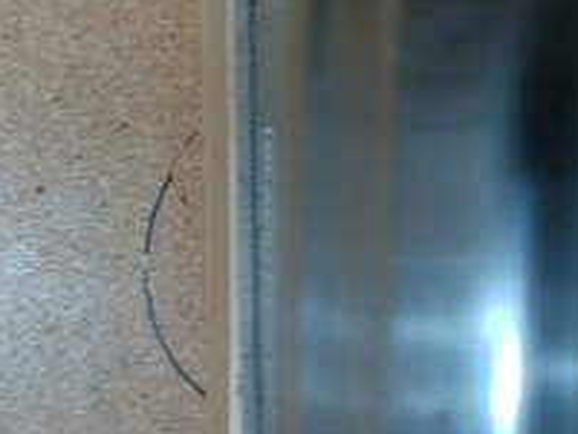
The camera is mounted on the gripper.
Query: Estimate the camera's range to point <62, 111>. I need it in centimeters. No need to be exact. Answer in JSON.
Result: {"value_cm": 28}
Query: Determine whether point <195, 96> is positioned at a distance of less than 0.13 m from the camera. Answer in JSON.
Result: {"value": false}
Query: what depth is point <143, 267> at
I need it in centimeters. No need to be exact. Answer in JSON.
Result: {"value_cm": 29}
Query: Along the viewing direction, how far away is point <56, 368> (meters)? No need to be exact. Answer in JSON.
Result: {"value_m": 0.29}
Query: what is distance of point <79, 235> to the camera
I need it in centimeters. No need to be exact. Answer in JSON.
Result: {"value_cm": 28}
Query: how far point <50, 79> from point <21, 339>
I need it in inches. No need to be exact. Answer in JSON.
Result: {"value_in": 3}
